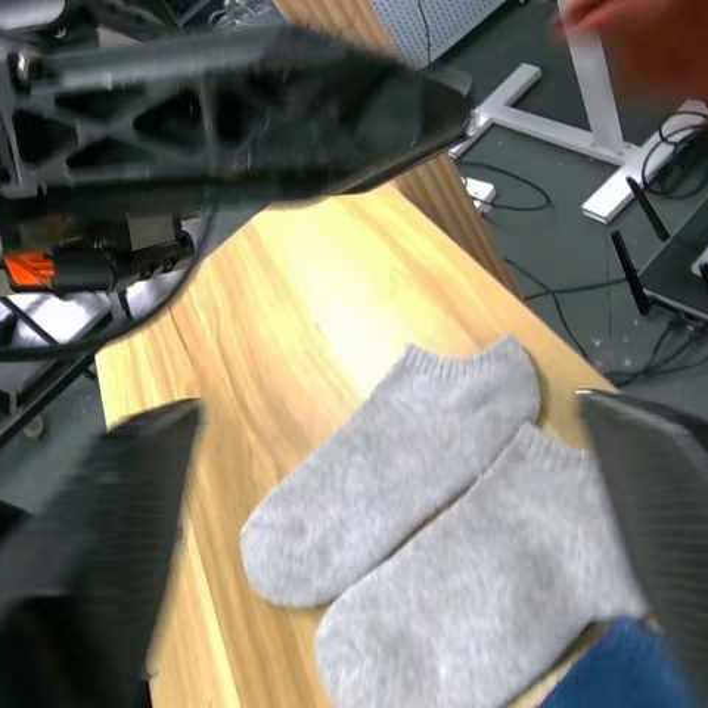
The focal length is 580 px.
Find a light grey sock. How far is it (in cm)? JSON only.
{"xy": [432, 428], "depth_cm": 28.1}
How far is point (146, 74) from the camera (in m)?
0.086
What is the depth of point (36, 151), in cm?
9.5
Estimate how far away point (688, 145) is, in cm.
108.7
